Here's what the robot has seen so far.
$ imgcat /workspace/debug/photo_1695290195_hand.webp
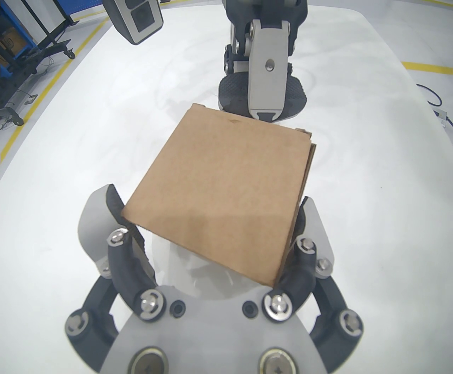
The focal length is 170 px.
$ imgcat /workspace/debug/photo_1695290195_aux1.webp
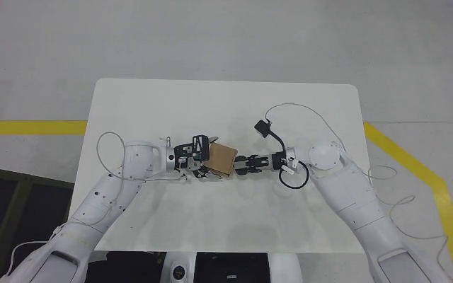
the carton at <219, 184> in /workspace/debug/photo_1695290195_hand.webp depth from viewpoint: 92 millimetres.
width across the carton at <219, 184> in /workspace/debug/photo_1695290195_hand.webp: 85 millimetres.
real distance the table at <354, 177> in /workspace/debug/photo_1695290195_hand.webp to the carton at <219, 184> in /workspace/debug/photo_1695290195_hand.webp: 162 millimetres.
